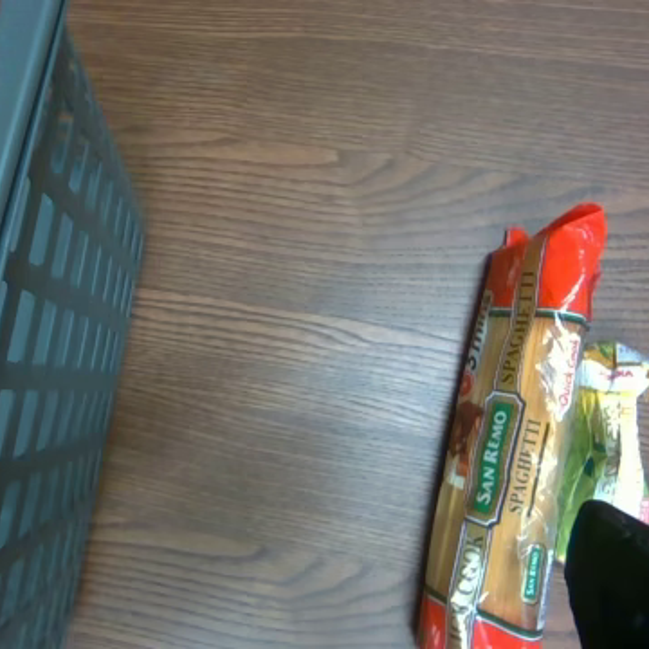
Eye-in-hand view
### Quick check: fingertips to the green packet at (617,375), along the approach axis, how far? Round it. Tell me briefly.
The green packet at (617,375): 9 inches.

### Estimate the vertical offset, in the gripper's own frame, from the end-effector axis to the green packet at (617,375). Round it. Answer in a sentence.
Move 4 inches down.

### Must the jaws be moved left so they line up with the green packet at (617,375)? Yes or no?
No

